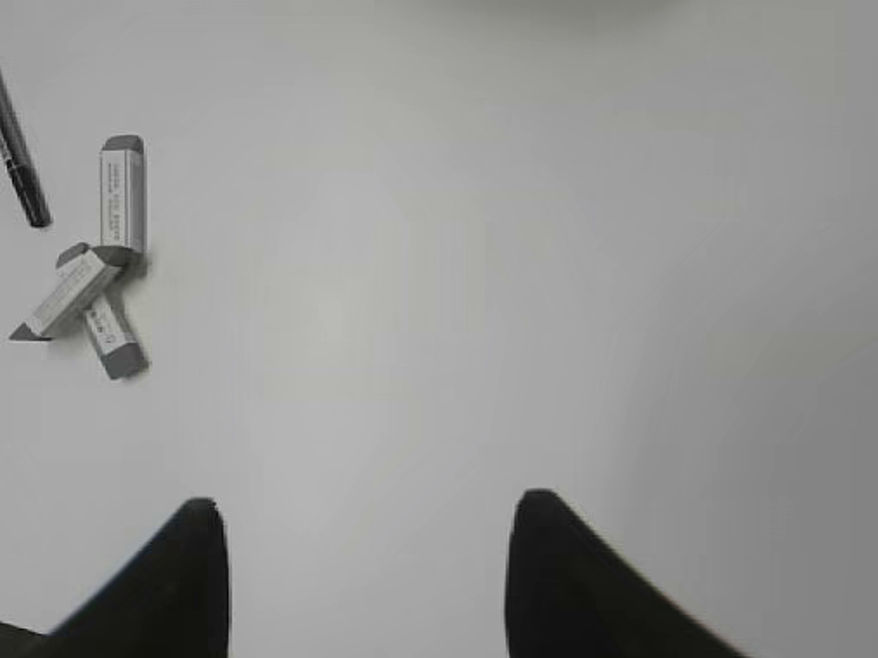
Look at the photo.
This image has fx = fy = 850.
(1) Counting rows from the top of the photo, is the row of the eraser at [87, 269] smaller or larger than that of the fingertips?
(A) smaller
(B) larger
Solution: (A) smaller
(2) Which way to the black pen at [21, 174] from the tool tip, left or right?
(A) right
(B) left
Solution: (B) left
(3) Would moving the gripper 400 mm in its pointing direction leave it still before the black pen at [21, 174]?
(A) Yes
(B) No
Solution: (B) No
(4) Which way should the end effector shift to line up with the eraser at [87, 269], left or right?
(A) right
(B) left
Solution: (B) left
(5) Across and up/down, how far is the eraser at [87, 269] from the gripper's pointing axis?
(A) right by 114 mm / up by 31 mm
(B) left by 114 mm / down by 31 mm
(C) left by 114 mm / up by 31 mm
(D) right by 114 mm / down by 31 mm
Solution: (B) left by 114 mm / down by 31 mm
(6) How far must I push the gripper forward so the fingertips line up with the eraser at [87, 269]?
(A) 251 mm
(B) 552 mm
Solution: (A) 251 mm
